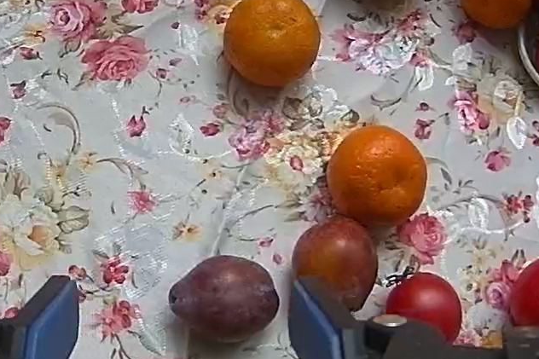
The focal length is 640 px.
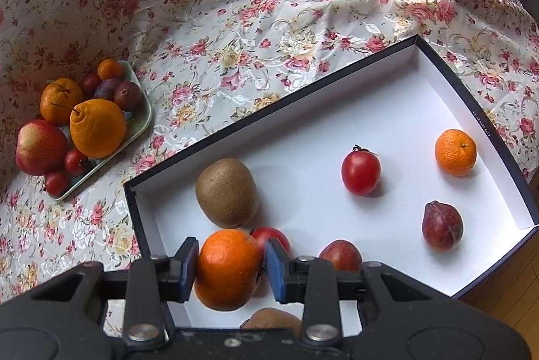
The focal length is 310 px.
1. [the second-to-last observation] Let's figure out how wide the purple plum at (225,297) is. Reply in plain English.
Looks like 3.9 centimetres.
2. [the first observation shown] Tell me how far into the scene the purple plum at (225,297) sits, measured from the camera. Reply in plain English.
It's 23.6 centimetres away.
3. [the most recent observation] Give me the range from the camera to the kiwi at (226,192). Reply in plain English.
24.2 centimetres.
